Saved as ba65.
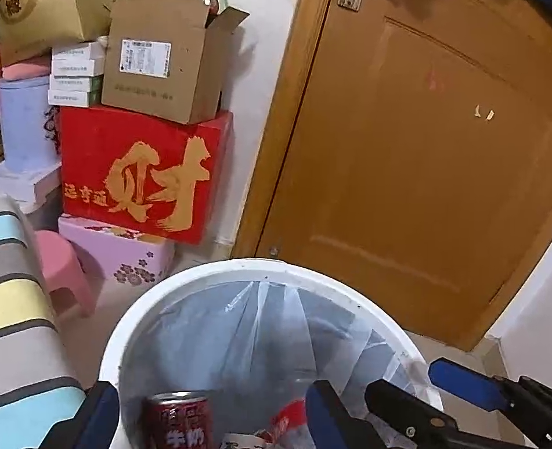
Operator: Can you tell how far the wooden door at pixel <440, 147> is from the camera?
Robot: about 797 mm
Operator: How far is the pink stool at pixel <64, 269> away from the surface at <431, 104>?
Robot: about 909 mm
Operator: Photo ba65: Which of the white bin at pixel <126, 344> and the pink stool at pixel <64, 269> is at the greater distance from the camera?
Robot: the pink stool
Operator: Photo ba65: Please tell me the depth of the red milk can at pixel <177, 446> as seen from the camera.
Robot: about 198 mm
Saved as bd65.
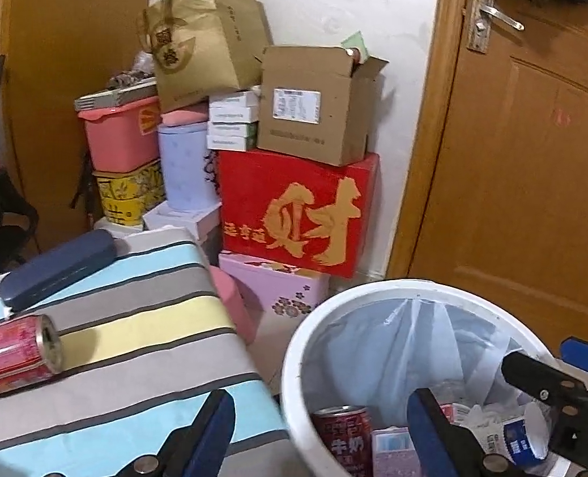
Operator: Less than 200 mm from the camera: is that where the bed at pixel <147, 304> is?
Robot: no
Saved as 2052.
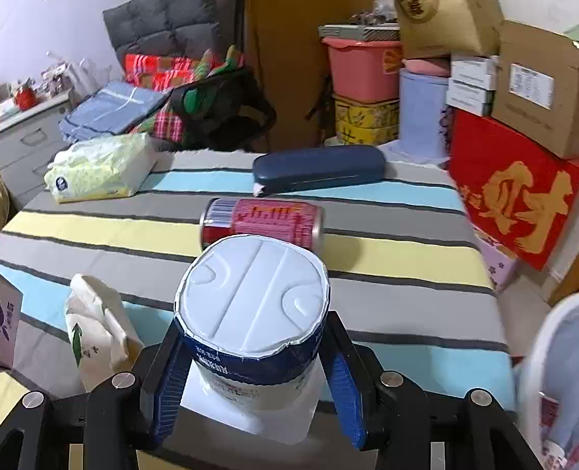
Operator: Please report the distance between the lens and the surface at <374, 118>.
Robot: about 919 mm
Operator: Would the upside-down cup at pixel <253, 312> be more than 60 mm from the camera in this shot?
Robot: yes
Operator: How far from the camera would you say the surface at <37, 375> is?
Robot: about 157 mm
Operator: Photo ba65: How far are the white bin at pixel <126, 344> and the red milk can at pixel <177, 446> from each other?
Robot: about 82 mm
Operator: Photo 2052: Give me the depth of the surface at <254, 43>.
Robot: about 804 mm
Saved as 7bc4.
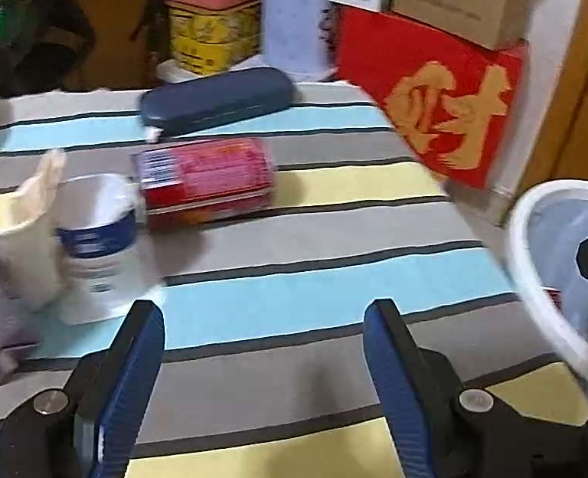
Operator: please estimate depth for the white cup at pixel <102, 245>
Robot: about 214 mm
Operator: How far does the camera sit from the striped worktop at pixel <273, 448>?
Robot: about 197 mm
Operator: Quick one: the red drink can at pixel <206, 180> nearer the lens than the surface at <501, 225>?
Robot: yes
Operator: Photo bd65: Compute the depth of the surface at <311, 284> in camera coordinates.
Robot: about 933 mm
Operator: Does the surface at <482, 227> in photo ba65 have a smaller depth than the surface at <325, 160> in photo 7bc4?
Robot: no
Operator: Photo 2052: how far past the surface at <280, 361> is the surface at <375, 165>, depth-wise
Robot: about 247 mm
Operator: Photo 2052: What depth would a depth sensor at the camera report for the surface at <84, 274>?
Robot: about 240 mm
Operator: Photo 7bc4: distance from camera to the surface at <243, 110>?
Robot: about 396 mm
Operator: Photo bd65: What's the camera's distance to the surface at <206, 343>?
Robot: about 251 mm
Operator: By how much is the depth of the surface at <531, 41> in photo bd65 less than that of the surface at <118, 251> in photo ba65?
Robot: 276 mm
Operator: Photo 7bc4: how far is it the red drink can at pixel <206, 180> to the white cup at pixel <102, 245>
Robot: about 80 mm
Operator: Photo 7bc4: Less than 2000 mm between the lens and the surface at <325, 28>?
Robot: yes
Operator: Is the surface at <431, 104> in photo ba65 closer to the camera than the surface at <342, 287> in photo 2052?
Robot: no
